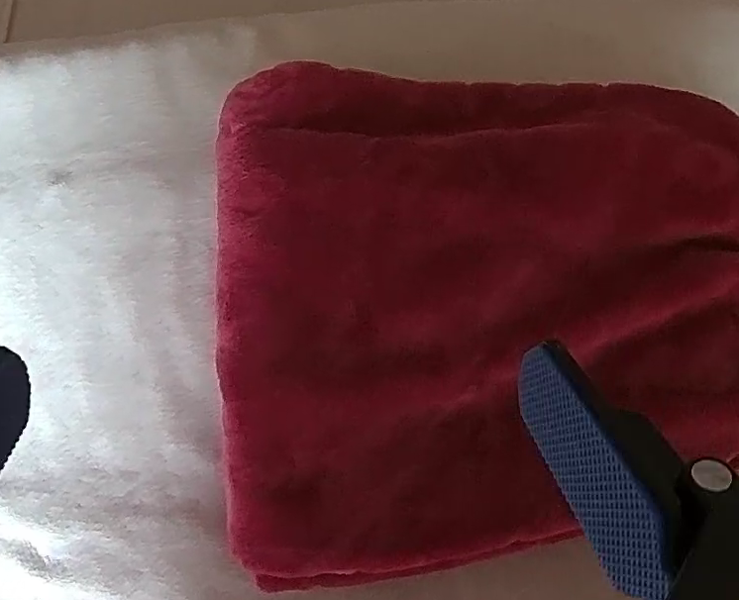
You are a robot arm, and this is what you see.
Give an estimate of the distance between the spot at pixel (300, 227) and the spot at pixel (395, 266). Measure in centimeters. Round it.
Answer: 5
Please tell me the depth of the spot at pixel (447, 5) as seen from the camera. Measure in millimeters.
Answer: 425
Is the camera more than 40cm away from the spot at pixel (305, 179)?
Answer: nope
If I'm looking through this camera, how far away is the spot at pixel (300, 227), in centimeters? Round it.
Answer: 28
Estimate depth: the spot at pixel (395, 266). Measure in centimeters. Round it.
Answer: 28
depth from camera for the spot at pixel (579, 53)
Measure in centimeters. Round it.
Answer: 41
